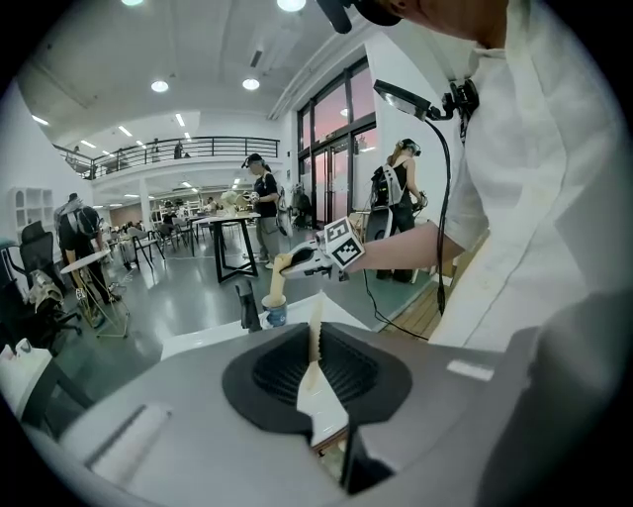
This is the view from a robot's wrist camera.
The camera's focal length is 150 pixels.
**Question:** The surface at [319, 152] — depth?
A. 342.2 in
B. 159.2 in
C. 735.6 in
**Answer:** B.

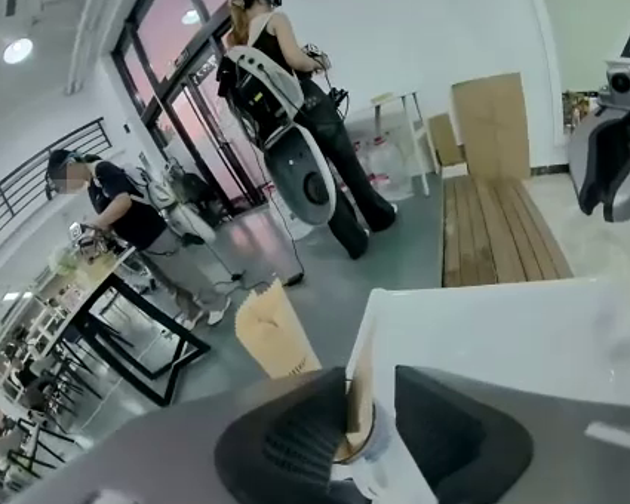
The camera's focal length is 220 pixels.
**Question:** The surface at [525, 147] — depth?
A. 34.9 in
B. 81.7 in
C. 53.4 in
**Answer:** C.

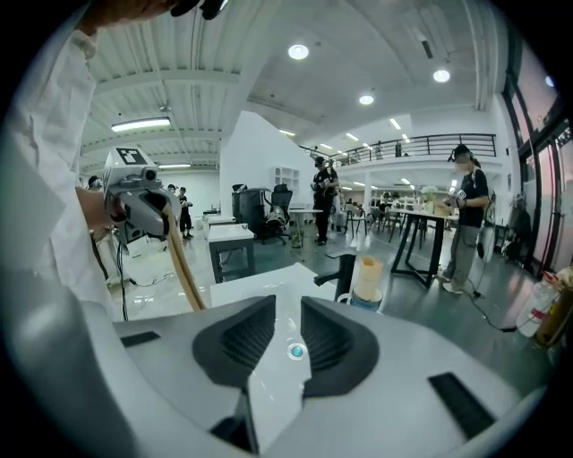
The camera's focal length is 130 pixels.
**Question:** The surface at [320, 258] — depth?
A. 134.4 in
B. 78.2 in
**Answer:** B.

